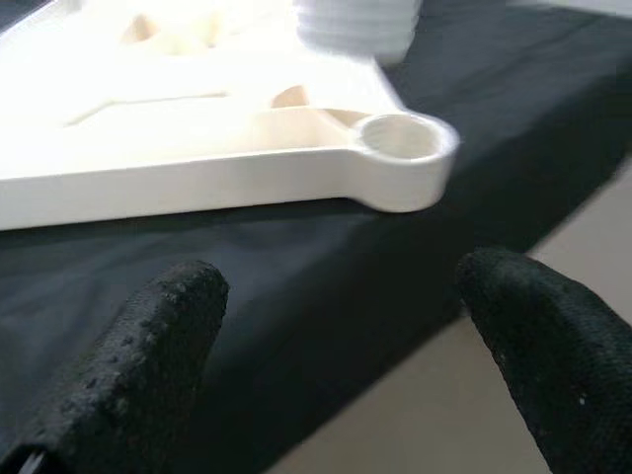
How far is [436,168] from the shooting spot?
237mm

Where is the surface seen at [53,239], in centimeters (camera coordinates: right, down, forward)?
(-15.5, 0.2, 23.5)

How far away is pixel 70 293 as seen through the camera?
0.672 feet

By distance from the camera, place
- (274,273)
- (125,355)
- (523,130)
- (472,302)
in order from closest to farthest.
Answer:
1. (125,355)
2. (472,302)
3. (274,273)
4. (523,130)

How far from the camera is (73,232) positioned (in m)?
0.239

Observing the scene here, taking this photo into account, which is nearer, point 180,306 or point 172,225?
point 180,306

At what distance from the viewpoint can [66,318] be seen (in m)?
0.194

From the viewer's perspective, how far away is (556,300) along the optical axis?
0.229ft

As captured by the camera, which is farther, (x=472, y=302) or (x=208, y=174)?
(x=208, y=174)

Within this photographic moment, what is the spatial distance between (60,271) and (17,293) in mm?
22

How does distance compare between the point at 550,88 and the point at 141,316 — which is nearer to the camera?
the point at 141,316

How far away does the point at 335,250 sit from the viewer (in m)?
0.236

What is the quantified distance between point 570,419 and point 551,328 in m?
0.014

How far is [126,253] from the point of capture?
0.226 m

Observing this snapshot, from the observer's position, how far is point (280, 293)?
8.64 inches

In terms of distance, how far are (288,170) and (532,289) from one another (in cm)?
18.7

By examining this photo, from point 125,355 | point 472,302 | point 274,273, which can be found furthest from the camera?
point 274,273

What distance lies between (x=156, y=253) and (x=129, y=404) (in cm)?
18.1

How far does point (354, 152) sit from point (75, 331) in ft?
0.558

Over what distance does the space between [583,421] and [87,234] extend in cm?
25.1

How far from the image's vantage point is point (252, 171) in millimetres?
245

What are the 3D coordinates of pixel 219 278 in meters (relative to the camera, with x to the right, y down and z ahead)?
(-0.024, 0.010, 0.098)

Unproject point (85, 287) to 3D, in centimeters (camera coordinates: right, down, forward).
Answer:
(-12.1, 2.7, 20.8)
